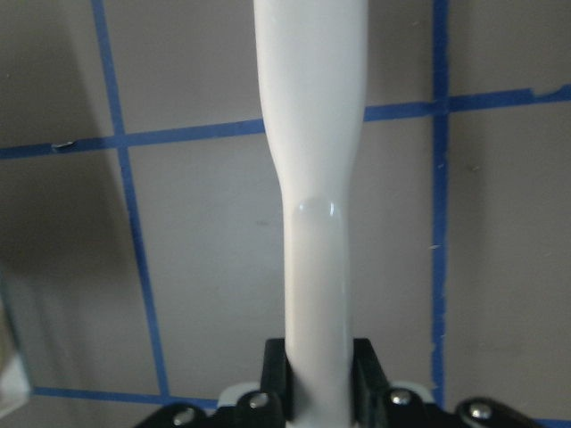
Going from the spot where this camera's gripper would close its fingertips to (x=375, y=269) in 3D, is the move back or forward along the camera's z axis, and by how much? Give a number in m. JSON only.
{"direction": "forward", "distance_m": 0.146}

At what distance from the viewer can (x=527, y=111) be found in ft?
0.85

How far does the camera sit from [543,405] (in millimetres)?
304

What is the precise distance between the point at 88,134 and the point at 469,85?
0.28 metres

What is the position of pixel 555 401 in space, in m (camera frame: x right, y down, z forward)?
(0.195, 0.141, 0.302)

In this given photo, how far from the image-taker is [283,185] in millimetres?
148

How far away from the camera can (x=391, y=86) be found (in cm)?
27.2

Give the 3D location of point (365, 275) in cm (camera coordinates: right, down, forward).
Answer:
(5.6, 4.8, 30.9)

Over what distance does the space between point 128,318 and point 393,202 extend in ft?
0.82

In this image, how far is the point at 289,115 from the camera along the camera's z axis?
142 millimetres

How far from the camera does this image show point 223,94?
29.7cm

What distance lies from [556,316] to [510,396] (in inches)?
2.82

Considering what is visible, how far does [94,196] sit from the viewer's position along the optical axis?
34.2 cm

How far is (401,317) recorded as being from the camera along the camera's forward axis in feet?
1.02

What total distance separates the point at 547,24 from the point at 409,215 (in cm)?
14.2

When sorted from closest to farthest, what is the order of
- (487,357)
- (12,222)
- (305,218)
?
(305,218) < (487,357) < (12,222)

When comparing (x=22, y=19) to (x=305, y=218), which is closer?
(x=305, y=218)

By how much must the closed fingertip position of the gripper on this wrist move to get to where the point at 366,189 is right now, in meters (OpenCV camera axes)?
(0.043, -0.075, 0.133)

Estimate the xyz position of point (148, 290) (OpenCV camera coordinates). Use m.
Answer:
(-0.122, 0.068, 0.354)

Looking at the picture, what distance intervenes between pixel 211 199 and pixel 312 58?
198 mm

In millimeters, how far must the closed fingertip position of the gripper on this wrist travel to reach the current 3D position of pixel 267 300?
175

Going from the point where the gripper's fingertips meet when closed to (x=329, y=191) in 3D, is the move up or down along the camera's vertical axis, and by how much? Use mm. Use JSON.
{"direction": "up", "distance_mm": 67}

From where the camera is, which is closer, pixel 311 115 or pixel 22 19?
pixel 311 115

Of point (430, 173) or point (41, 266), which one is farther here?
point (41, 266)

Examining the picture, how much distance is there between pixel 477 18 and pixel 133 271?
0.32 meters

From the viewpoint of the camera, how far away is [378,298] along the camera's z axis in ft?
1.02

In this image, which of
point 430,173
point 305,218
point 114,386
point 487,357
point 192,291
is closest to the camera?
point 305,218
